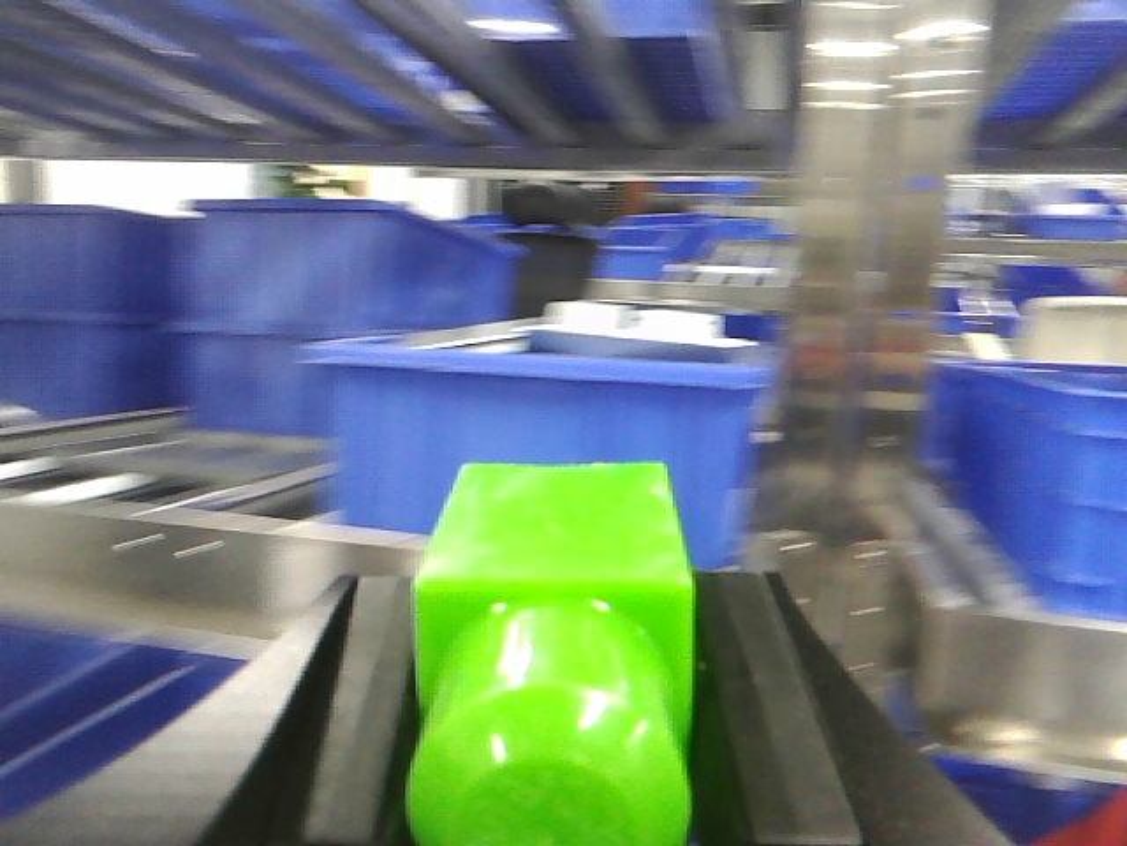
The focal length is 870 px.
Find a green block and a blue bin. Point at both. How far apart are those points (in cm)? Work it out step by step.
Green block: at (553, 584), depth ≈ 9.5 cm
Blue bin: at (529, 441), depth ≈ 69.7 cm
Offset in the image plane ≈ 2.8 cm
Depth offset = 69.7 − 9.5 = 60.2 cm
Straight-line distance = √(offset in the image plane² + depth offset²) = √(2.8² + 60.2²) = 60.3 cm
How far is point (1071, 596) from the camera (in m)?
0.614
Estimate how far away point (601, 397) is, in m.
0.676
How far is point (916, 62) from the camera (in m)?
0.660
